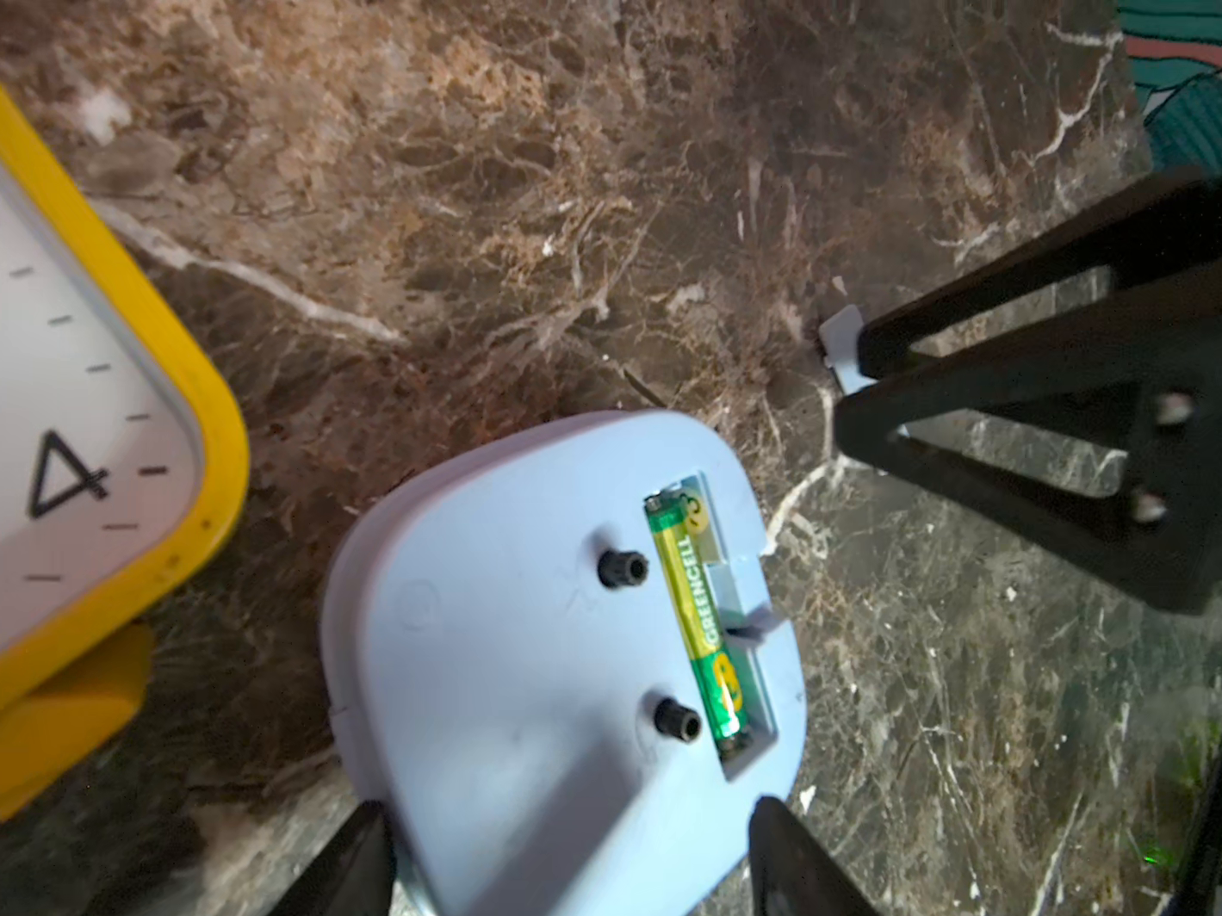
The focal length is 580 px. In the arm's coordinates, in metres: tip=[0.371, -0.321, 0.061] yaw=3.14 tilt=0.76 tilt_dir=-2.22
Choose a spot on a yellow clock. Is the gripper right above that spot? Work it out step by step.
Yellow clock: at (3, 442)
Spot straight below the gripper: (558, 822)
Error right in the picture ≈ -0.076 m
Error up in the picture ≈ 0.055 m
Picture right, in the arm's axes = (cos(yaw), sin(yaw)) = (cos(3.14), sin(3.14)) = (-1.000, 0.002)
Picture up, in the arm's axes = (-sin(yaw), cos(yaw)) = (-0.002, -1.000)
Move = error right · picture right + error up · picture up = -0.076 · (-1.000, 0.002) + 0.055 · (-0.002, -1.000) = (0.076, -0.055) m
New position = tip + move = (0.371, -0.321) + (0.076, -0.055) = (0.447, -0.376) m
Distance to move = √(0.076² + (-0.055)²) = 0.094 m
Lined up (within 0.02 m)? 0.094 ≥ 0.02, so no
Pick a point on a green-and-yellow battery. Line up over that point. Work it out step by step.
Green-and-yellow battery: at (663, 507)
Spot straight below the gripper: (558, 822)
Error right in the picture ≈ 0.024 m
Error up in the picture ≈ 0.052 m
Picture right, in the arm's axes = (cos(yaw), sin(yaw)) = (cos(3.14), sin(3.14)) = (-1.000, 0.002)
Picture up, in the arm's axes = (-sin(yaw), cos(yaw)) = (-0.002, -1.000)
Move = error right · picture right + error up · picture up = 0.024 · (-1.000, 0.002) + 0.052 · (-0.002, -1.000) = (-0.024, -0.052) m
New position = tip + move = (0.371, -0.321) + (-0.024, -0.052) = (0.347, -0.373) m
Distance to move = √((-0.024)² + (-0.052)²) = 0.057 m
Lined up before the move (within 0.02 m)? 0.057 ≥ 0.02, so no
